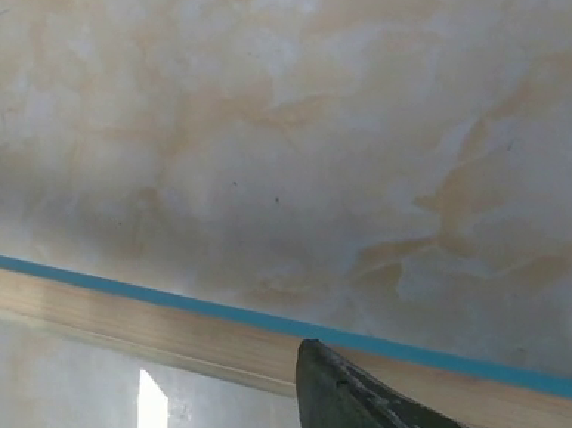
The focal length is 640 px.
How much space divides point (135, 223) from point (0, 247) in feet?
0.225

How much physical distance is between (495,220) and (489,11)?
51 millimetres

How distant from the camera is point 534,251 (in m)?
0.169

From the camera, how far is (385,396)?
11.2cm

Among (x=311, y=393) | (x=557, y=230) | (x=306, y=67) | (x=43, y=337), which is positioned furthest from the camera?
(x=43, y=337)

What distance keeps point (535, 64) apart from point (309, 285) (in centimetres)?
8.0

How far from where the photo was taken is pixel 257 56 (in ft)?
0.643

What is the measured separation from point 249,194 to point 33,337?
110 millimetres

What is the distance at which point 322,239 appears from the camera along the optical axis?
0.624ft

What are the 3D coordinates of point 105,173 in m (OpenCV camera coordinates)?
(-0.064, -0.014, 0.220)

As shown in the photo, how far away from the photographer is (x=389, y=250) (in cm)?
18.3

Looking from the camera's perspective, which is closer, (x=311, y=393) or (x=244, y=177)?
(x=311, y=393)

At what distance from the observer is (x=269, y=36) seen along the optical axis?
7.63 inches

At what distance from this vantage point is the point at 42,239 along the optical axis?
23.3 cm

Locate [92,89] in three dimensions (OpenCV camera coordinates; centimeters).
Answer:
(-6.8, -4.4, 22.0)

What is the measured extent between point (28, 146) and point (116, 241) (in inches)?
2.13

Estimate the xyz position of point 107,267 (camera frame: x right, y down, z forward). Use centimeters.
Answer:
(-6.4, 1.9, 22.1)

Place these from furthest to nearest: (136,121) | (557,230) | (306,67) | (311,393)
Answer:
(136,121) > (306,67) > (557,230) > (311,393)

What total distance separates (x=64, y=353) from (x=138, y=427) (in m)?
0.041

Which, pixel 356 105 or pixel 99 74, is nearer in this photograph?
pixel 356 105

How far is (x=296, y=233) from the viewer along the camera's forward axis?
193mm

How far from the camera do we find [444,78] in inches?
6.94
